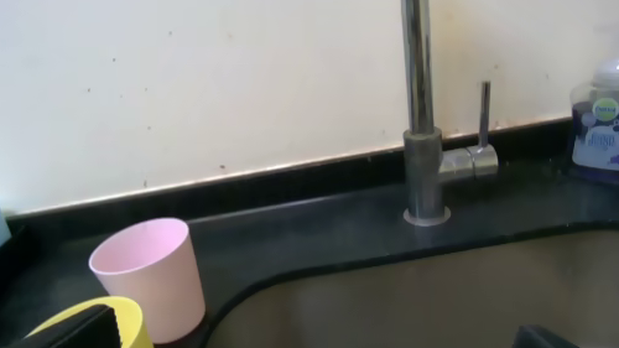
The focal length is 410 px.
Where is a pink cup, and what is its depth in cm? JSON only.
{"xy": [155, 265], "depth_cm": 29.0}
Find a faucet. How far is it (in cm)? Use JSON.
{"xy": [437, 167], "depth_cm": 39.0}
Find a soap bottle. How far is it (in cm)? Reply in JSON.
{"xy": [617, 102], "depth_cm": 39.2}
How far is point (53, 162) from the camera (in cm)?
48.8
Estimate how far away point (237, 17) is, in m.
0.427
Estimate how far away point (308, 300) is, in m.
0.376
